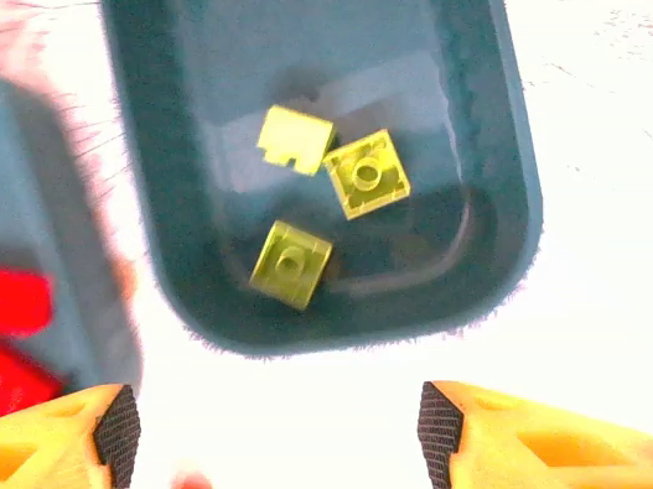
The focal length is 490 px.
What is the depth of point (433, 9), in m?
0.243
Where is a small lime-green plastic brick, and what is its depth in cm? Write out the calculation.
Position in the image: (293, 258)
Opposite edges: (276, 297), (304, 232)
Size in the image = sqrt((304 - 276)^2 + (297 - 232)^2) = 71 px
Real size: about 3.7 cm
Distance from the camera = focal length * real size / size in the image = 490 * 3.7 / 71 = 25.5 cm
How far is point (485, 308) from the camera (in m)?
0.186
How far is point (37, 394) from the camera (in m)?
0.286
